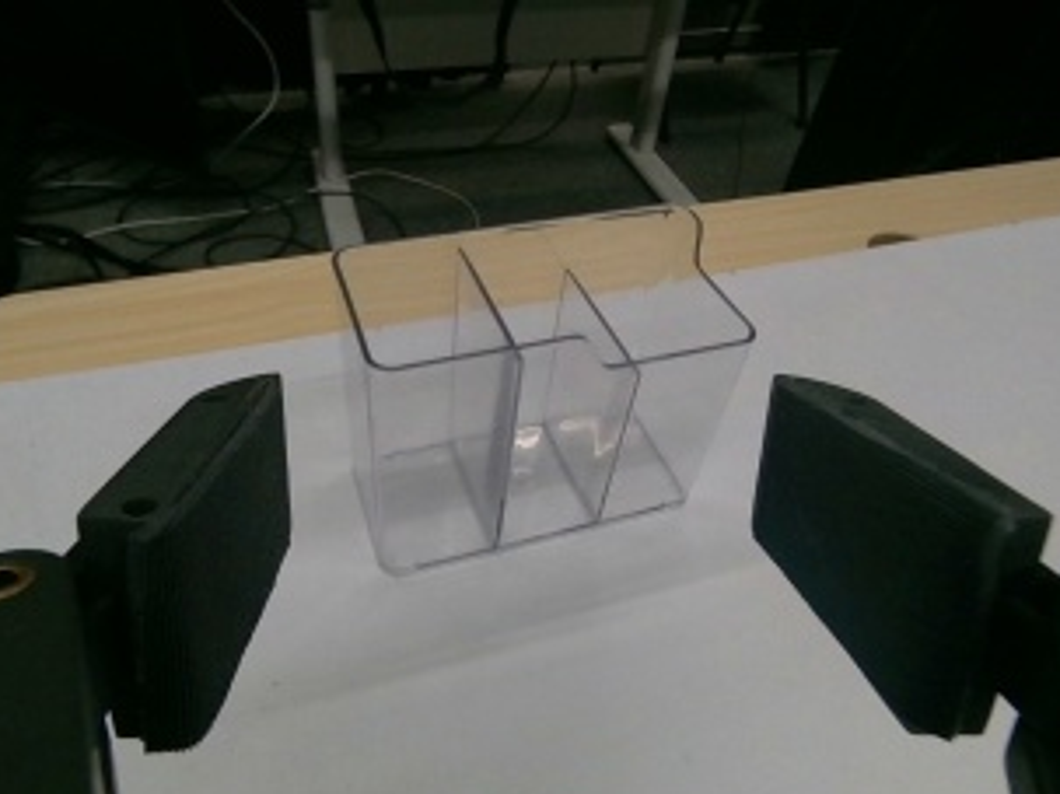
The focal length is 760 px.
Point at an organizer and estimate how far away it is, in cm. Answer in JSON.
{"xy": [550, 341], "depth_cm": 21.1}
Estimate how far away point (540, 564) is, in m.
0.28
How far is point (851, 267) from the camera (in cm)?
42.3
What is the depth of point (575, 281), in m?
0.27
